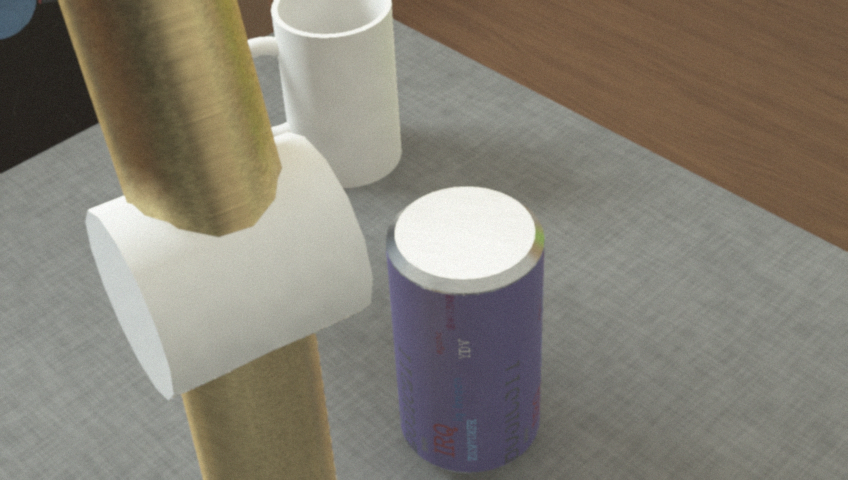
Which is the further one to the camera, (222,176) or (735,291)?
(735,291)

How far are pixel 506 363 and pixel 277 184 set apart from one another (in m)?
0.18

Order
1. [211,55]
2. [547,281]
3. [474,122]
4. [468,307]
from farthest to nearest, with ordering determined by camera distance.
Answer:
[474,122]
[547,281]
[468,307]
[211,55]

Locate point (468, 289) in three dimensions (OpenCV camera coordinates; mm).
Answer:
(18, 20, 497)

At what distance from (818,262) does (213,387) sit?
38.9 cm

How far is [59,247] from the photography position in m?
0.71

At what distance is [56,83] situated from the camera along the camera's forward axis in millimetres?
1171

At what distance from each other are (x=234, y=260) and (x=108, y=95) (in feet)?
0.20

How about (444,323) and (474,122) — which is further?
(474,122)

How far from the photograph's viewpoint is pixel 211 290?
367mm

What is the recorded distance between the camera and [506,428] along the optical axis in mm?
557

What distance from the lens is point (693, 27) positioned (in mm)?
2296

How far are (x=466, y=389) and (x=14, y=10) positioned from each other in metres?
0.28

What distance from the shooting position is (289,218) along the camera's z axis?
0.38 metres

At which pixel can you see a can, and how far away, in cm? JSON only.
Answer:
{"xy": [467, 326], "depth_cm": 50.9}

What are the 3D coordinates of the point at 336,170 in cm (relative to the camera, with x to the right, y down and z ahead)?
(-5.1, -4.0, 72.9)

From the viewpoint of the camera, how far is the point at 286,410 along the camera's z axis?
1.374 feet

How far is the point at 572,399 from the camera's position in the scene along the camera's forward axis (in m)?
0.61
